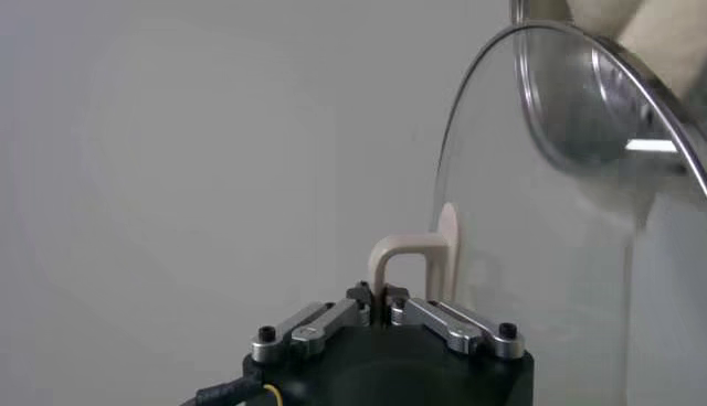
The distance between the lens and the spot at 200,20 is 22.6 inches.
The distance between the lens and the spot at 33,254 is 26.3 inches.
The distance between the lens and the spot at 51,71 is 24.2 inches.
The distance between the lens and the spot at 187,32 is 22.8 inches.
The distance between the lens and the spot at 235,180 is 24.2 inches.
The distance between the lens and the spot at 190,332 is 26.3 inches.
